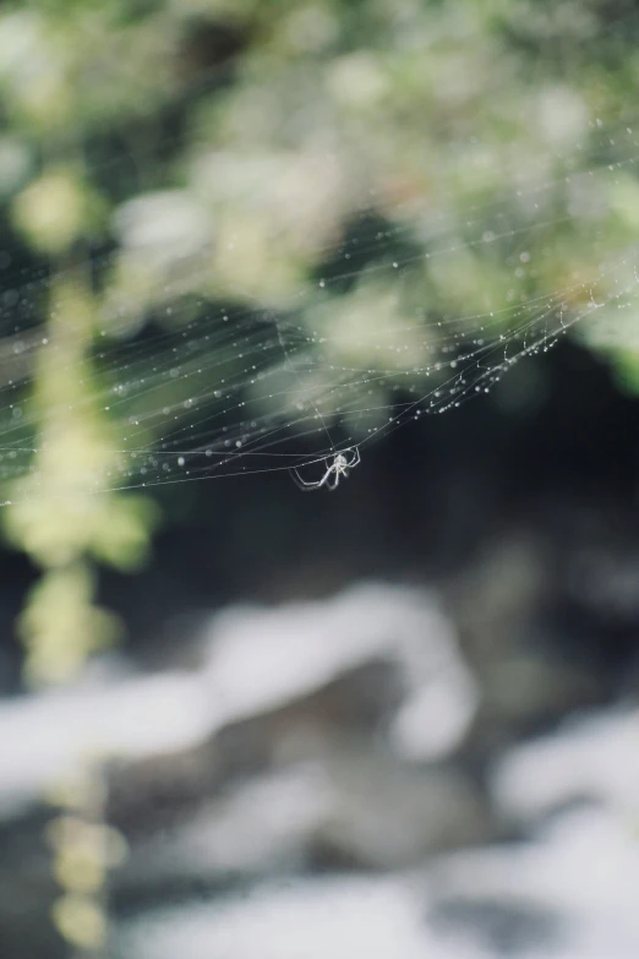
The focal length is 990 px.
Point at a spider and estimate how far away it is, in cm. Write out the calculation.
Position in the image: (331, 470)
Edge pixels: (299, 486), (359, 456)
Apparent span = √((359 - 299)² + (486 - 456)²) = 67 px
True span ≈ 1.8 cm
Distance from the camera = focal length · true span / apparent span = 990 · 1.8 / 67 = 26.6 cm
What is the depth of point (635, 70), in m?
0.25
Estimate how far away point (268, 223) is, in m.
0.27
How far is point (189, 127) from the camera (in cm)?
28.7
